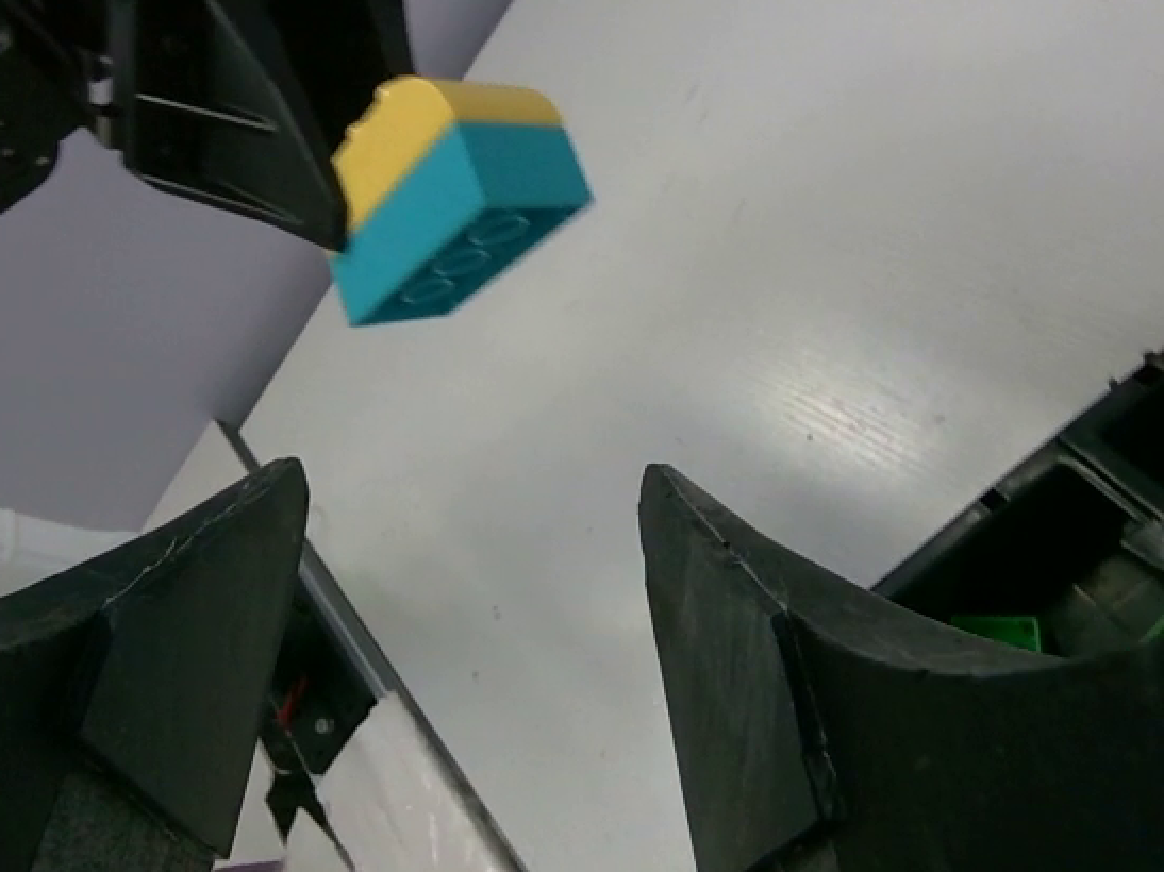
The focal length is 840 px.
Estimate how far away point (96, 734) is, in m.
0.074
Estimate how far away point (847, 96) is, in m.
0.501
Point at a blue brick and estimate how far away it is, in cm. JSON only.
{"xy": [494, 188], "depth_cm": 16.7}
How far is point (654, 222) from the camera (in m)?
0.566
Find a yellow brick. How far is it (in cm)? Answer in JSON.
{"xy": [413, 111], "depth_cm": 17.7}
